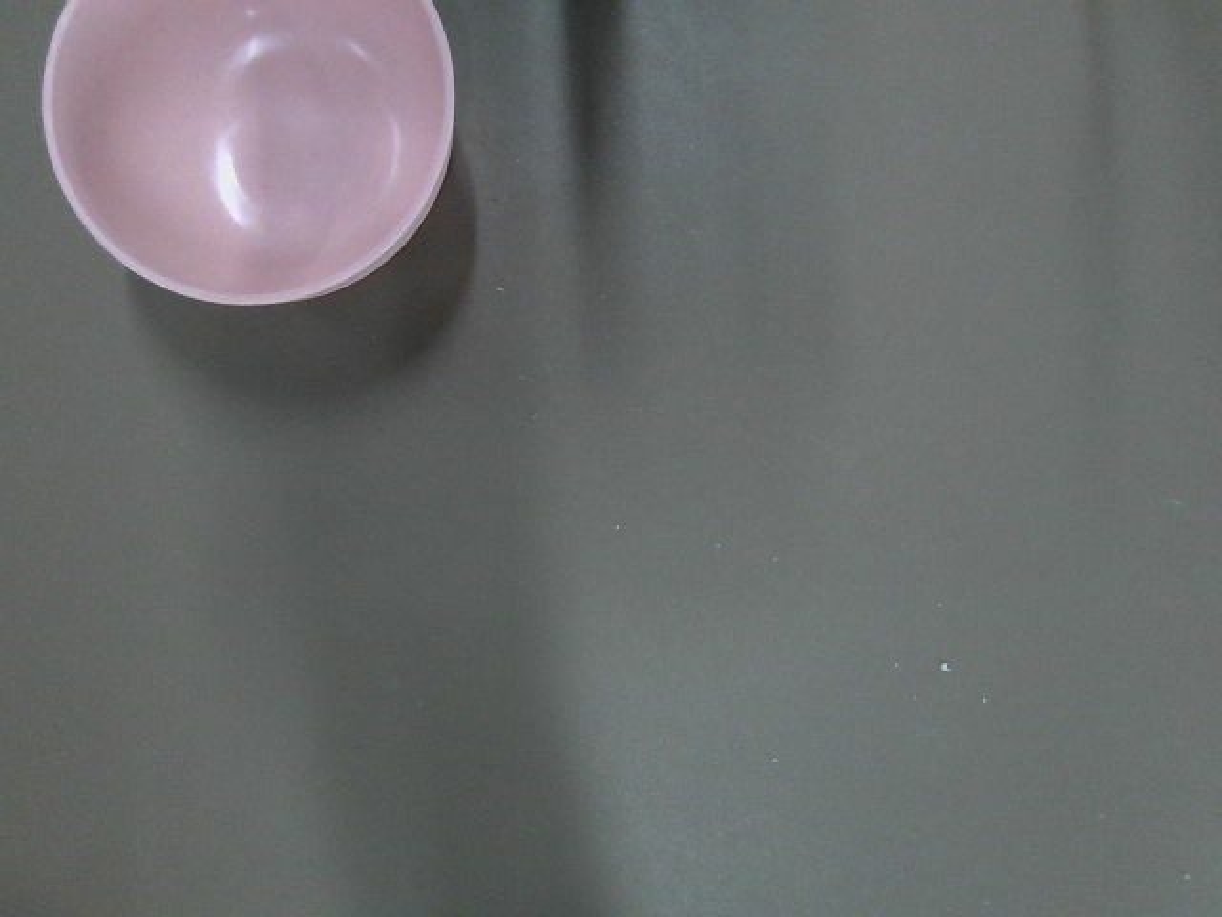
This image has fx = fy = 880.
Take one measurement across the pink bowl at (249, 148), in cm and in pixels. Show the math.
True span ≈ 13.2 cm
Edge pixels: (50, 152), (447, 152)
Apparent span = 447 - 50 = 397 px
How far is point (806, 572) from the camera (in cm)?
34.3
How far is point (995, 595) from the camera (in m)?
0.342
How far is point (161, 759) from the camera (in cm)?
34.4
